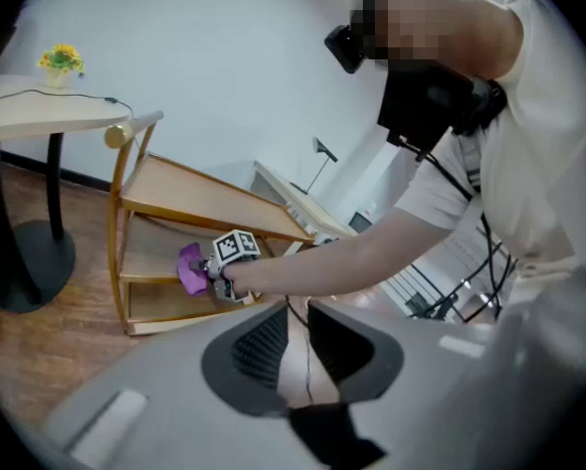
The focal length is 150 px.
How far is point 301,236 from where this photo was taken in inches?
23.42

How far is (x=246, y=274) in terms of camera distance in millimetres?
313

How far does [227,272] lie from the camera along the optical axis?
31.3 cm

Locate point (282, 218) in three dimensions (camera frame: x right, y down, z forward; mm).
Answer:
(-42, -68, 632)

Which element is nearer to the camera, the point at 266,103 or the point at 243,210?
the point at 243,210

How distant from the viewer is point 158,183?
254 mm

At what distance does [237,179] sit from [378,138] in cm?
200.8

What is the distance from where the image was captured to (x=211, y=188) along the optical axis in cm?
41.7

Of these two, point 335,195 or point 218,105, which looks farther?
point 335,195

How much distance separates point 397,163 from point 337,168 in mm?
1923

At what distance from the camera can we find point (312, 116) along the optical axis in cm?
121.7

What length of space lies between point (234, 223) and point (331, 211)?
6.147 ft

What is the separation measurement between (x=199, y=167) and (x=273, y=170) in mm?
676

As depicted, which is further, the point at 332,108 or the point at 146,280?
the point at 332,108

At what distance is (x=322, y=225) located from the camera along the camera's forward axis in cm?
72.7

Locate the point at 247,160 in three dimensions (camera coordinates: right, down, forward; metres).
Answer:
(-0.393, -0.655, 1.210)

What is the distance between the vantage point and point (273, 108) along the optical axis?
1.007 m

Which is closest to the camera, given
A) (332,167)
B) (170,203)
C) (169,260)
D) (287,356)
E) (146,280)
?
(170,203)

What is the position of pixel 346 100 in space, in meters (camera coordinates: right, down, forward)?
(0.590, -1.428, 1.246)

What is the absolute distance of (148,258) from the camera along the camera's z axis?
1.050 ft

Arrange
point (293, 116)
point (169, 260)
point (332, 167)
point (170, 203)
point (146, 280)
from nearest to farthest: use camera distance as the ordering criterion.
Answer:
point (170, 203) < point (146, 280) < point (169, 260) < point (293, 116) < point (332, 167)

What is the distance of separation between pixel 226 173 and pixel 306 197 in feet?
2.358

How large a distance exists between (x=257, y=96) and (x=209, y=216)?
46.49 inches
